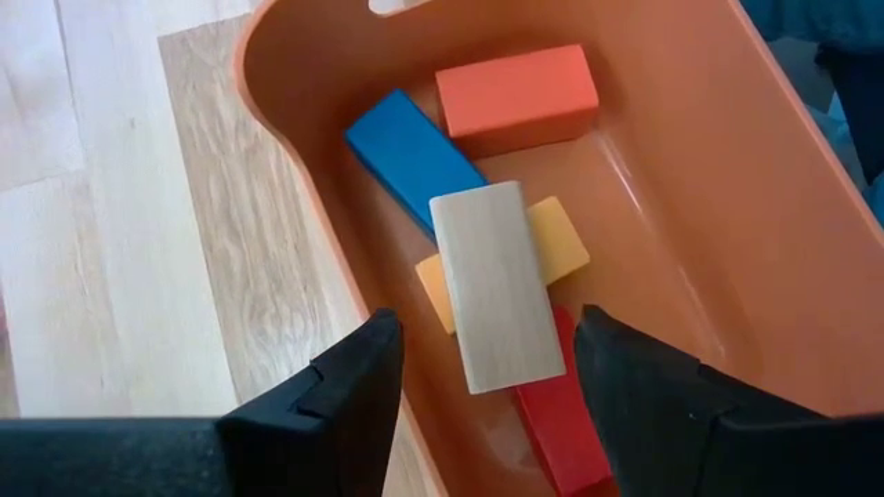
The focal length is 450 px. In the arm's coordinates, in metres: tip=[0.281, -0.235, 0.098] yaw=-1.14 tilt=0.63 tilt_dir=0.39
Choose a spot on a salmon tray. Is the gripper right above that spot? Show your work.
Salmon tray: pixel (718, 180)
Spot straight below the gripper: (478, 339)
Error right in the picture ≈ 0.088 m
Error up in the picture ≈ 0.057 m
Picture right, in the arm's axes = (cos(yaw), sin(yaw)) = (cos(-1.14), sin(-1.14)) = (0.418, -0.909)
Picture up, in the arm's axes = (-sin(yaw), cos(yaw)) = (0.909, 0.418)
Move = error right * picture right + error up * picture up = 0.088 * (0.418, -0.909) + 0.057 * (0.909, 0.418) = (0.089, -0.056) m
New position = tip + move = (0.281, -0.235) + (0.089, -0.056) = (0.370, -0.291) m
Distance to move = sqrt(0.089^2 + (-0.056)^2) = 0.105 m
Lined up (within 0.02 m)? 0.105 >= 0.02, so no
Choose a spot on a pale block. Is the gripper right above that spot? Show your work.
Pale block: pixel (493, 287)
Spot straight below the gripper: (478, 339)
Error right in the picture ≈ 0.004 m
Error up in the picture ≈ 0.014 m
Picture right, in the arm's axes = (cos(yaw), sin(yaw)) = (cos(-1.14), sin(-1.14)) = (0.418, -0.909)
Picture up, in the arm's axes = (-sin(yaw), cos(yaw)) = (0.909, 0.418)
Move = error right * picture right + error up * picture up = 0.004 * (0.418, -0.909) + 0.014 * (0.909, 0.418) = (0.014, 0.002) m
New position = tip + move = (0.281, -0.235) + (0.014, 0.002) = (0.295, -0.233) m
Distance to move = sqrt(0.014^2 + 0.002^2) = 0.014 m
Lined up (within 0.02 m)? 0.014 < 0.02, so yes
